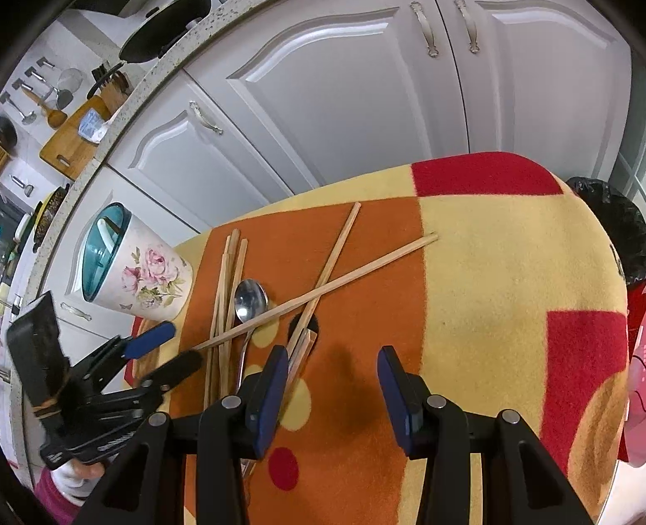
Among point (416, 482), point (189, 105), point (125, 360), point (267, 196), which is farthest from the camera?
point (267, 196)

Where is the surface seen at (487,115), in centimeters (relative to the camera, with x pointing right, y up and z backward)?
(31.2, 29.7, -36.0)

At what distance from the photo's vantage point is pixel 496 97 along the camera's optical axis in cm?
31.8

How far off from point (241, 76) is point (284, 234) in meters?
0.37

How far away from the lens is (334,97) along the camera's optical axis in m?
0.41

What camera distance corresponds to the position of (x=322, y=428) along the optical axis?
0.15 meters

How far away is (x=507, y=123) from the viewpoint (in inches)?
14.05

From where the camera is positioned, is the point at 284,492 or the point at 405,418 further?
the point at 284,492

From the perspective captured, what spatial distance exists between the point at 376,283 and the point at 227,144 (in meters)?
0.53

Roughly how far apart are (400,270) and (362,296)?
0.111 ft

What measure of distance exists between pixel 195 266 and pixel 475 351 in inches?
12.68

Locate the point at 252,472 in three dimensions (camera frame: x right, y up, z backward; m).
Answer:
(-0.059, -0.166, -0.148)

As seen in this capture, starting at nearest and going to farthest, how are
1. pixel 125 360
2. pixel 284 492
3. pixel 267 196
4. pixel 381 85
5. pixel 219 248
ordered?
pixel 284 492, pixel 125 360, pixel 219 248, pixel 381 85, pixel 267 196

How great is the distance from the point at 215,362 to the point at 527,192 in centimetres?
31.3

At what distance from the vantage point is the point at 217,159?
57.1 centimetres

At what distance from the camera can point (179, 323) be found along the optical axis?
27.6cm

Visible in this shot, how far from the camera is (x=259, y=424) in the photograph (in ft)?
0.22

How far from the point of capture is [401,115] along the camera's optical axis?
42.0 cm

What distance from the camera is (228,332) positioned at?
0.683ft

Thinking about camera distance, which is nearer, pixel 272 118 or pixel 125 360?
pixel 125 360

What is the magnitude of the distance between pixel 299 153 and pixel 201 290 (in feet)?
1.30

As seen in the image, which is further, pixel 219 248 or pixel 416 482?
pixel 219 248

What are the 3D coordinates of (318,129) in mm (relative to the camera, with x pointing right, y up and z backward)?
(-10, 277, -481)
